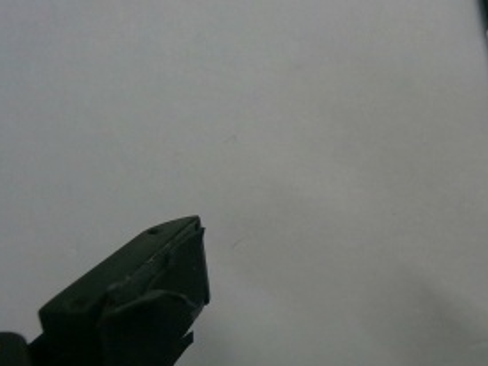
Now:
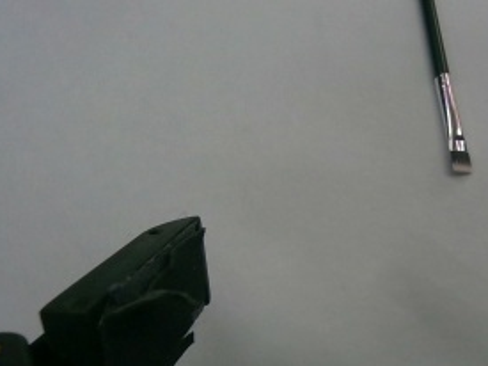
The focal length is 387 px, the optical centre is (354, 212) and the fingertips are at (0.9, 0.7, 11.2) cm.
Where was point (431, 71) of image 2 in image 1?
[483, 22]
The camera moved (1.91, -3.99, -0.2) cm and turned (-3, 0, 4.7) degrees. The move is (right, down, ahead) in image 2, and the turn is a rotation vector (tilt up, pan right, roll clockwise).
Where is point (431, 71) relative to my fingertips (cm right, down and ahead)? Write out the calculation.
In image 1: (483, 22)
Lens distortion: small
Corrected for the turn = (483, 22) rotated by (3, 0, -4.7) degrees = (469, -14)
Parallax in y = -14 - 71 = -85 px
Pixels from centre = -14 - 212 = -226 px
Depth = (focal length * move down - pixels from centre * move ahead) / parallax = (387 * (-3.99) - (-226) * (-0.2)) / (-85) = (-1544.13 - 45.2) / (-85) = -1589.33 / (-85) = 18.7 cm
Right of the camera = (x - centre x) * depth / focal length = (431 - 354) * 18.7 / 387 = 3.7 cm
Down from the camera = (y - centre y) * depth / focal length = (71 - 212) * 18.7 / 387 = -6.8 cm
Offset = (right, down, depth) - fingertips = (3.7, -6.8, 18.7) - (0.9, 0.7, 11.2) = (2.8, -7.5, 7.5) cm
Between the fingers? no
